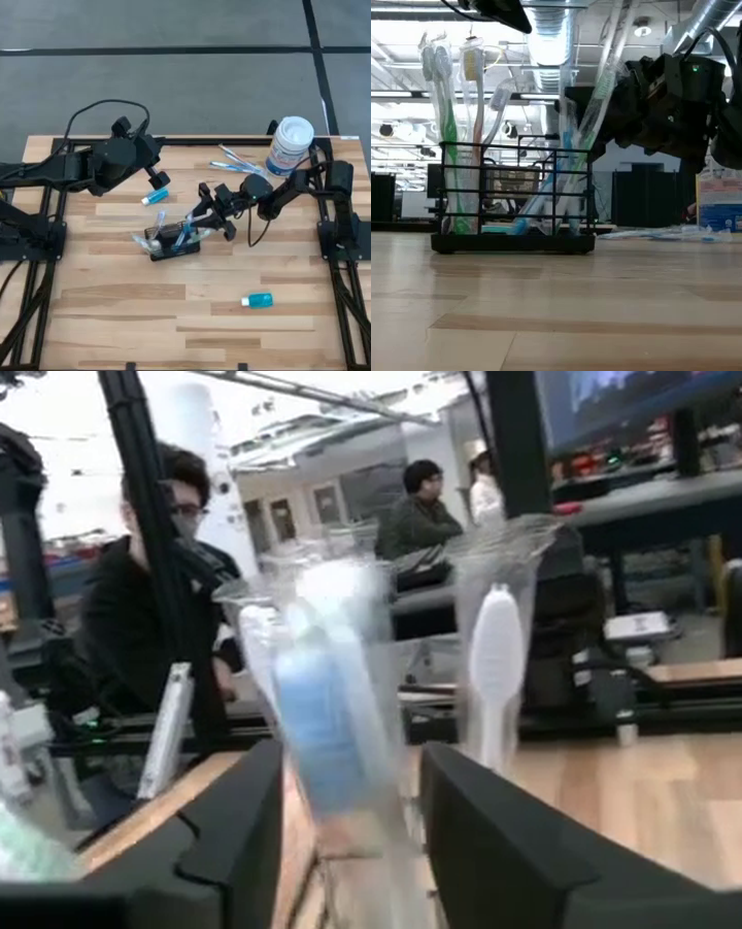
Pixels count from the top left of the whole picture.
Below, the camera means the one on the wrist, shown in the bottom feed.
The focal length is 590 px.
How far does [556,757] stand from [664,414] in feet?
2.11

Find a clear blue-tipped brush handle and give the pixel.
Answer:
[324,726]

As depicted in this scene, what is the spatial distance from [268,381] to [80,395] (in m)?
1.36

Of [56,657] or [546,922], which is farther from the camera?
[56,657]

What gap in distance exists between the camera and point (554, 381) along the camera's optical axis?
119.6 cm

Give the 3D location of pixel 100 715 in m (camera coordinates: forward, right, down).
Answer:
(0.761, -0.368, 0.089)

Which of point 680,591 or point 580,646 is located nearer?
point 580,646

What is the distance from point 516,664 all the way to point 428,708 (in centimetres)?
44.5

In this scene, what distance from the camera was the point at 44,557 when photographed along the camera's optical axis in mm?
716

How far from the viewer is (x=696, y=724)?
0.49 metres

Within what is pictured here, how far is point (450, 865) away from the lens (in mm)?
89

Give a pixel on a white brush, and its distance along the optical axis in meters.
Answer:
(495,671), 0.167 meters

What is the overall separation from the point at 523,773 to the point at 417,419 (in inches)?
186.06

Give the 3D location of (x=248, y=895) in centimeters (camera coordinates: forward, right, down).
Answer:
(6.8, -1.5, 2.9)

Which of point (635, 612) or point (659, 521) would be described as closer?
point (659, 521)

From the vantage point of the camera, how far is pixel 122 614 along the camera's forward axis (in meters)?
1.19

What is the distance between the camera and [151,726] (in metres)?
0.74

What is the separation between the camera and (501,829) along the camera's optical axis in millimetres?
73

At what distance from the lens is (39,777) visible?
292.9 cm
